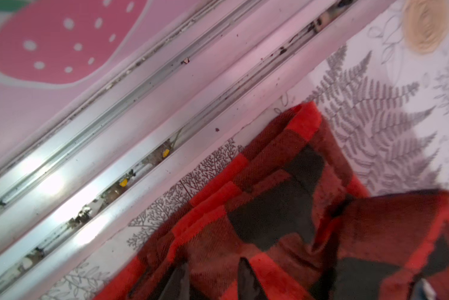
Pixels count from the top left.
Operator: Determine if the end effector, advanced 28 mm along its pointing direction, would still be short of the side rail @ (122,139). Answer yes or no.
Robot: Yes.
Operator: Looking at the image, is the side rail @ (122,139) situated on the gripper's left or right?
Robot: left
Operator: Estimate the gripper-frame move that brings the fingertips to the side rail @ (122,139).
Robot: Left: 49 mm, up: 45 mm, forward: 39 mm.
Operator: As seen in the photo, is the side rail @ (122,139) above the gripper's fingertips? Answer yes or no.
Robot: Yes.
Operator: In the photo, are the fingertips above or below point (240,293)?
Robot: Above.
